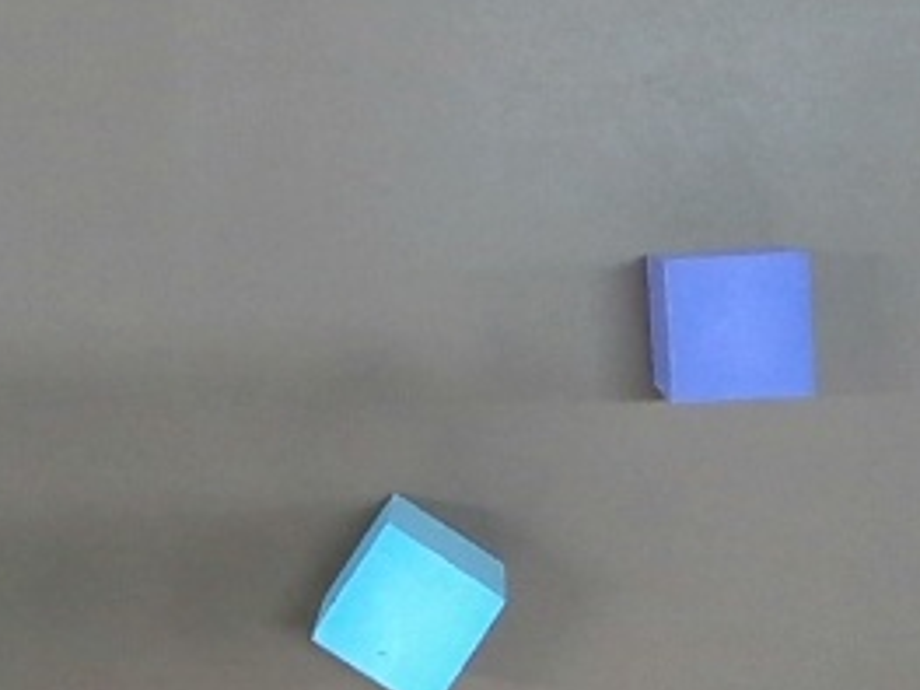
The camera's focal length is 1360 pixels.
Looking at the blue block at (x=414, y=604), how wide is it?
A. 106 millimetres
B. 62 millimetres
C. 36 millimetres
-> B
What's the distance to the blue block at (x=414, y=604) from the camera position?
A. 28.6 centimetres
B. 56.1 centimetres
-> B
